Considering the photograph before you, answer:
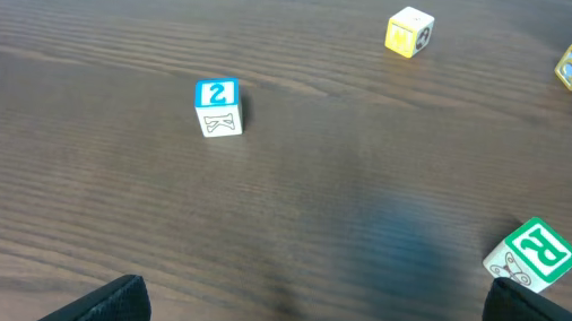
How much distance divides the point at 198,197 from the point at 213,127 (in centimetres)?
5.4

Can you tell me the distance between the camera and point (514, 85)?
12.14 inches

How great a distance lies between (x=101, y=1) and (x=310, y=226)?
0.348 m

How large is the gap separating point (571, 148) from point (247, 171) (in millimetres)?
246

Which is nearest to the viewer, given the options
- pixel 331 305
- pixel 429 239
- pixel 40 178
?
pixel 331 305

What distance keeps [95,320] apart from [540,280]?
0.196 metres

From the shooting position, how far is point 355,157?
0.865ft

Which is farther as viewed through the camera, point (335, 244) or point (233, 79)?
point (233, 79)

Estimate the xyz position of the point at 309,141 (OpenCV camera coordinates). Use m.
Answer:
(0.018, -0.014, 0.275)

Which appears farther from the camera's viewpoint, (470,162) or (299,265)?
(470,162)

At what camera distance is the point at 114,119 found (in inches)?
11.66

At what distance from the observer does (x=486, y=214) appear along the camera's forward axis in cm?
23.1

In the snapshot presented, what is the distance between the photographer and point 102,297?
8.1 centimetres

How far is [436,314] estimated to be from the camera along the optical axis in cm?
19.4

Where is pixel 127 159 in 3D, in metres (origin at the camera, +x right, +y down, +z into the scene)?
(-0.112, 0.000, 0.270)

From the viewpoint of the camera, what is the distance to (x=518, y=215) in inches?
9.02

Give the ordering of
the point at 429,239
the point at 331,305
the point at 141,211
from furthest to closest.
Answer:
1. the point at 141,211
2. the point at 429,239
3. the point at 331,305

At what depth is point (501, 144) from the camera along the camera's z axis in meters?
0.267

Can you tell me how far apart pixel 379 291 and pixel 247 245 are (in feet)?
0.270

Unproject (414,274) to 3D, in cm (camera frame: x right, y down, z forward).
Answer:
(7.5, 6.7, 20.9)

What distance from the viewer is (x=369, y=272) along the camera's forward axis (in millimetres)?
210

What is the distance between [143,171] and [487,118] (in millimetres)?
266

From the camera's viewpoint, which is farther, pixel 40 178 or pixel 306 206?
pixel 40 178
